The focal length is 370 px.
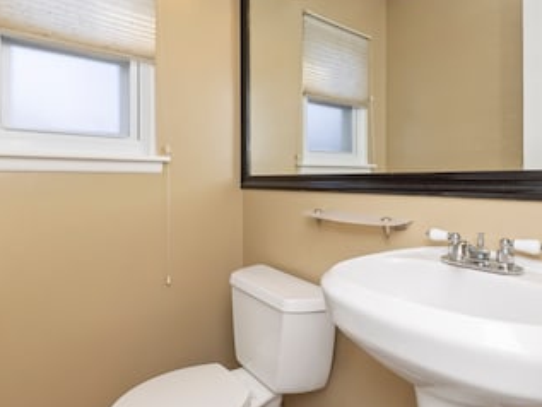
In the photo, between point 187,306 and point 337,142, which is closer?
point 337,142

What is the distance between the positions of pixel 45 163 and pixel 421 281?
4.02ft

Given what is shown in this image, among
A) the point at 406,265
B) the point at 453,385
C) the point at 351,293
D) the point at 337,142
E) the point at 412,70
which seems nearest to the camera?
the point at 453,385

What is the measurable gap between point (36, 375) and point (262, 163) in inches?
43.5

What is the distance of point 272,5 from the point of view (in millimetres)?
1510

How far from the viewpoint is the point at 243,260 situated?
1.72 m

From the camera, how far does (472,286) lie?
0.78 metres

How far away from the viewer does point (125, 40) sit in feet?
4.44

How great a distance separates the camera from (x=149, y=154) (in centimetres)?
147

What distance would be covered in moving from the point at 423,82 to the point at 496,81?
0.20 m

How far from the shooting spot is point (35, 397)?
1.30 m

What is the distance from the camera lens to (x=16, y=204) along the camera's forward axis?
1232 mm

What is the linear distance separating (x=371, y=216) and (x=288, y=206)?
416 millimetres

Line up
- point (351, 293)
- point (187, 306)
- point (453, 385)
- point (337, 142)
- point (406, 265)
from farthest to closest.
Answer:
point (187, 306), point (337, 142), point (406, 265), point (351, 293), point (453, 385)

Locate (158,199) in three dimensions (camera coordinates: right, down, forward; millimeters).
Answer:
(-442, -22, 1490)

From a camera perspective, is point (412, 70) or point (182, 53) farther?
point (182, 53)

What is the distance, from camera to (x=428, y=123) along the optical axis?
99cm

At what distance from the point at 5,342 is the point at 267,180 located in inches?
41.3

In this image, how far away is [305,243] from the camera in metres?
1.37

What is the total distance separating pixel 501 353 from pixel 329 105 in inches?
39.3

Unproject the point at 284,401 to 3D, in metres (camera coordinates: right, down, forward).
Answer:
(0.06, 0.79, 1.53)

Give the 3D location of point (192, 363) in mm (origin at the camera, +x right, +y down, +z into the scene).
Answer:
(-322, 668, 1602)

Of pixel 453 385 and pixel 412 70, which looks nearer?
pixel 453 385
